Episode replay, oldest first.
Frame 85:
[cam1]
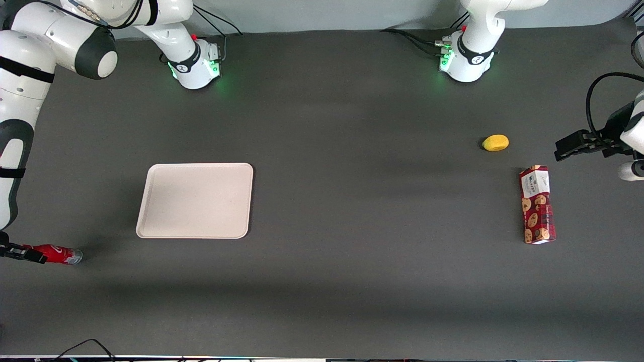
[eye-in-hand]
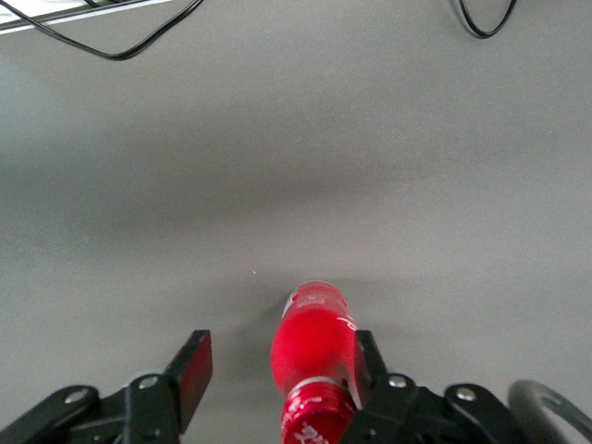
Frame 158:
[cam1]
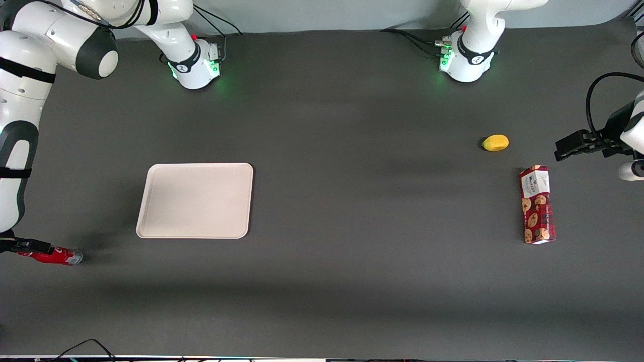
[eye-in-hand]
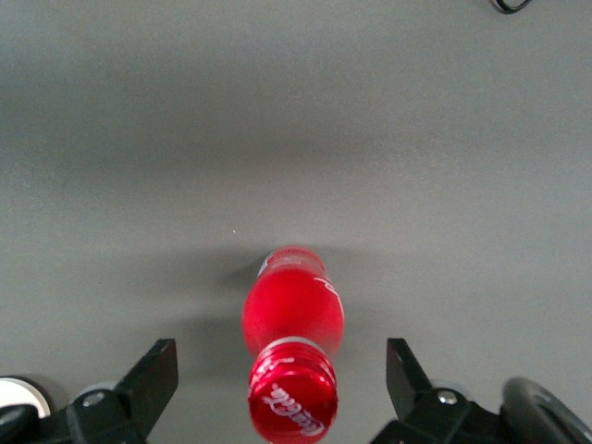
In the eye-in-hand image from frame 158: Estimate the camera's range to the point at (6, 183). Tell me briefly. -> The point at (6, 183) sits about 10.8in away.
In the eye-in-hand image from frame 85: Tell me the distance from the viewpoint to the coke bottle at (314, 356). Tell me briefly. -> Its depth is about 6.2in.
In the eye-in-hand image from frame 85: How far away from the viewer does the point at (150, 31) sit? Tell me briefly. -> About 12.0in.
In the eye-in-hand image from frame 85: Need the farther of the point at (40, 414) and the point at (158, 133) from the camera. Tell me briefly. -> It's the point at (158, 133).
